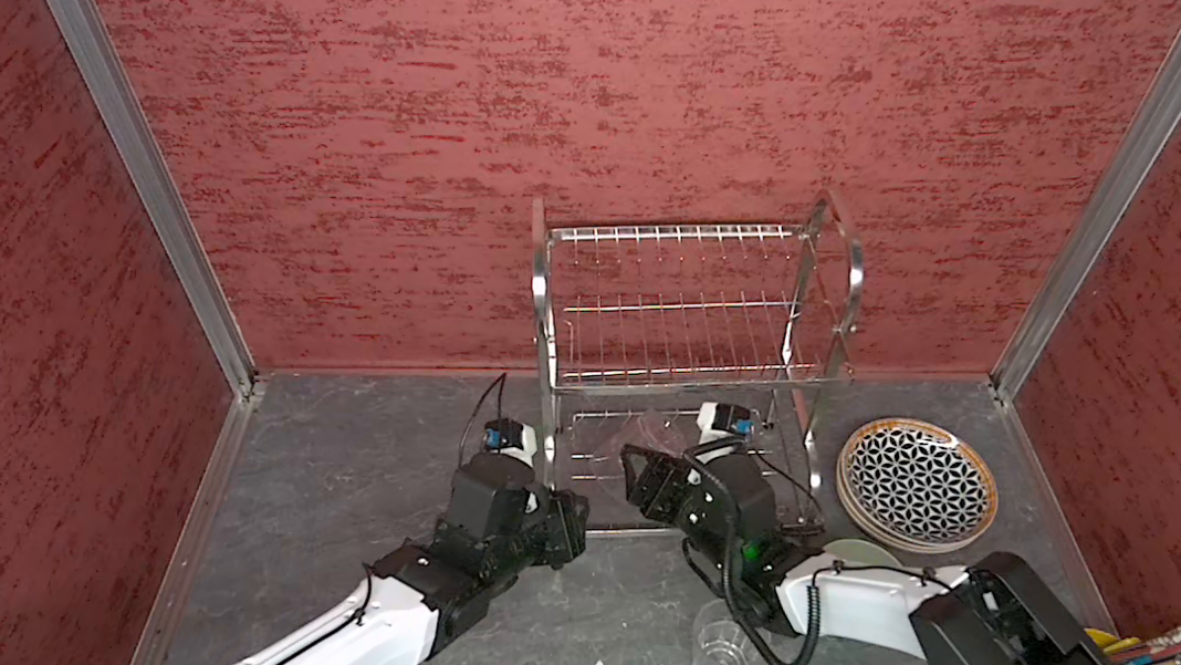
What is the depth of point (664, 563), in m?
1.03
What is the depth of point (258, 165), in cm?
99.5
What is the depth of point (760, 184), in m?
1.01
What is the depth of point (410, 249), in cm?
108.7
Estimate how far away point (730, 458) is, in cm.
76.9
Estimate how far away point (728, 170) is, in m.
0.99
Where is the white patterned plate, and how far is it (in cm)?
(895, 476), 109.0 cm
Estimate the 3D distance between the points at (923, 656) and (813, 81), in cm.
65.5
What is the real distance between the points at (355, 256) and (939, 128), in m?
0.76
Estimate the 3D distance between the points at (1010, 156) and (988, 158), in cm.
2.7
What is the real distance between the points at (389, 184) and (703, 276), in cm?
43.9
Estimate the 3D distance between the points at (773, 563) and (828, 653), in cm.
26.5
